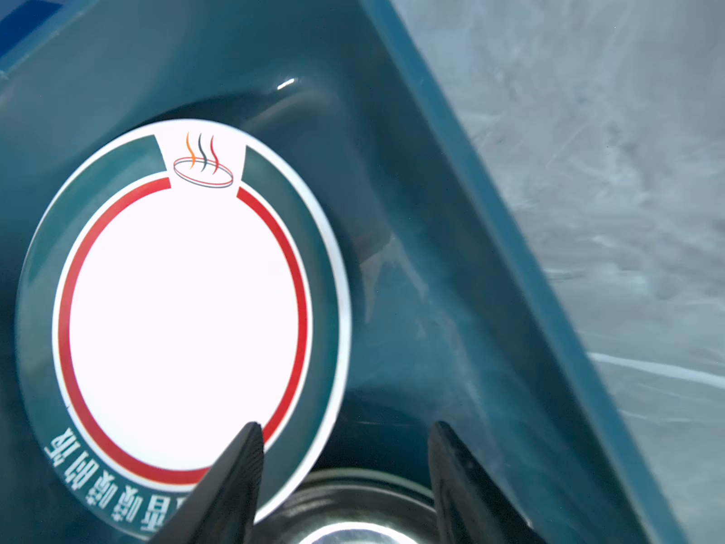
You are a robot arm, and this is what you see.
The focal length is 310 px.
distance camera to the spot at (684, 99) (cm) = 14.4
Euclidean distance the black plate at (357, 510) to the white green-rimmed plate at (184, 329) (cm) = 11.4
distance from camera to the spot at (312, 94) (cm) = 15.4
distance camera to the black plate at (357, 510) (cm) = 12.9
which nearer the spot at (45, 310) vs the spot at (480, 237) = spot at (480, 237)
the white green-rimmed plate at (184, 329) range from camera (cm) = 15.5
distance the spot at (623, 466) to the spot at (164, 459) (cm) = 18.0
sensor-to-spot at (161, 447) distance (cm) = 15.0
